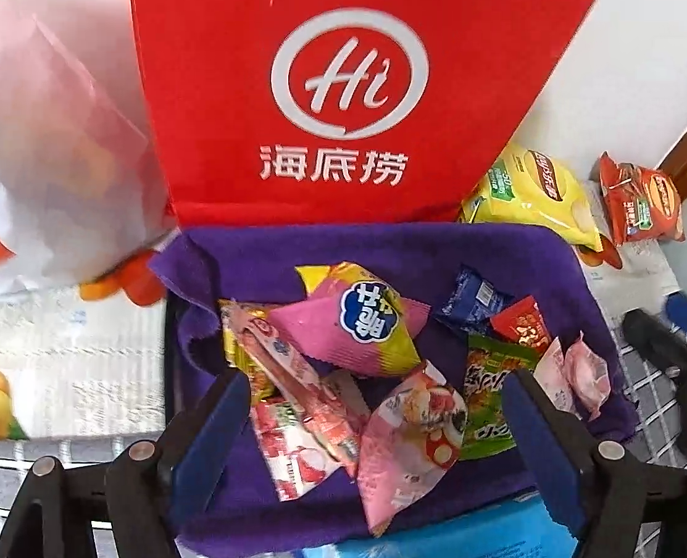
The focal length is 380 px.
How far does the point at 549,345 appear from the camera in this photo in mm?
261

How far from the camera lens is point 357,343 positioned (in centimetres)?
21.0

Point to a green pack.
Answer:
(491, 399)

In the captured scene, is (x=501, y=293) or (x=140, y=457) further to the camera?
(x=501, y=293)

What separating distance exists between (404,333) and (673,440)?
1.093 ft

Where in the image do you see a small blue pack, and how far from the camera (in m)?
(473,300), 0.282 m

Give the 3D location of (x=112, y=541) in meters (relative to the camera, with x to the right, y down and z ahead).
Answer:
(-0.153, 0.167, 0.166)

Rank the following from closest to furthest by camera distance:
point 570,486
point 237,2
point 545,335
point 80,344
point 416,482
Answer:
point 570,486
point 237,2
point 416,482
point 80,344
point 545,335

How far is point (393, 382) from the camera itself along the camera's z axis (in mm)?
254

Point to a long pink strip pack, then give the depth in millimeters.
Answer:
(297, 381), 179 millimeters

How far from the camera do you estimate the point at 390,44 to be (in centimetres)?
16.2

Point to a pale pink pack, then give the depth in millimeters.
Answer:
(578,374), 240 millimeters

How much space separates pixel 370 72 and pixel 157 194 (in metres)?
0.19

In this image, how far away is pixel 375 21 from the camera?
149 mm

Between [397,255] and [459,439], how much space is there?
0.520 feet

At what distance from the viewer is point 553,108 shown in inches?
13.70

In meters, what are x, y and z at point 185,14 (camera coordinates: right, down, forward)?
(-0.075, -0.119, 0.132)

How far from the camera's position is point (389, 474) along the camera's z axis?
17.8 centimetres

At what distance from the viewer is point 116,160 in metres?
0.22

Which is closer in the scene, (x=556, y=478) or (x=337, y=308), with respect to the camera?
(x=556, y=478)

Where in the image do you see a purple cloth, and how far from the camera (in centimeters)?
[383,250], 29.5 centimeters

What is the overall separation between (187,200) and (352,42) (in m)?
0.15

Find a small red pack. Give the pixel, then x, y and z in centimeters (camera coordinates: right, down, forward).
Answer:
(525, 325), at (13.8, 3.6, 26.4)
